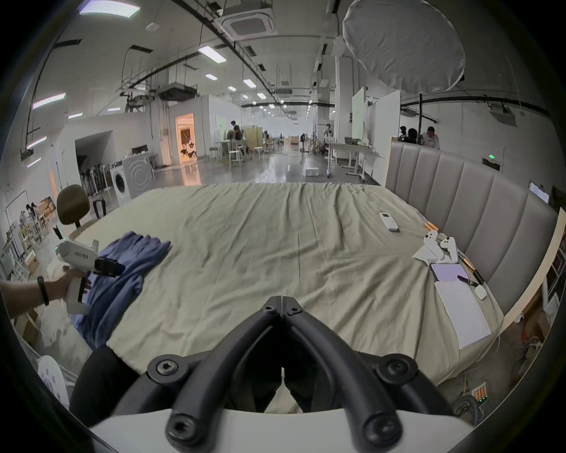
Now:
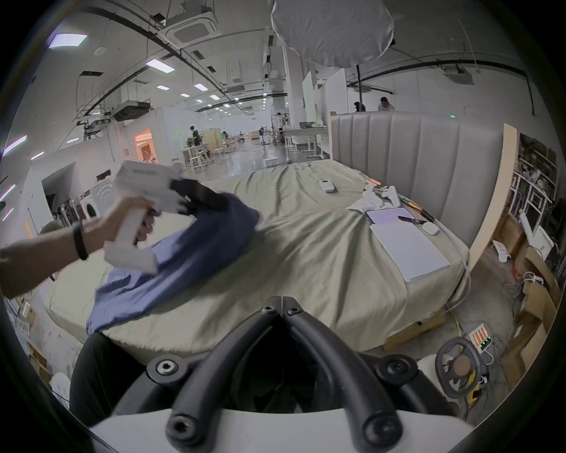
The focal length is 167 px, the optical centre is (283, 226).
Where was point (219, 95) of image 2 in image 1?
[266, 94]
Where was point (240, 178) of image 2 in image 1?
[290, 189]
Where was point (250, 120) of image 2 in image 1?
[292, 125]
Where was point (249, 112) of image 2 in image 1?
[293, 116]
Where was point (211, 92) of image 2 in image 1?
[258, 90]
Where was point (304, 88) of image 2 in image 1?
[353, 103]
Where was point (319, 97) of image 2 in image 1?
[368, 115]
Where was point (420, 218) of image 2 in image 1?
[473, 279]
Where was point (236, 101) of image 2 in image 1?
[281, 103]
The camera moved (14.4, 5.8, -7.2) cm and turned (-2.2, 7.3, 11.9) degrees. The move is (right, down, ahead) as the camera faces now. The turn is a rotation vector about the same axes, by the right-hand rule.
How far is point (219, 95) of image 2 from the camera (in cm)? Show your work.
In image 1: (266, 94)
Lens distortion: too large to triangulate
Estimated depth ≈ 563.5 cm
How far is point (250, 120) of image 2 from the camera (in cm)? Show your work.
In image 1: (292, 125)
Lens distortion: too large to triangulate
Estimated depth ≈ 636.2 cm
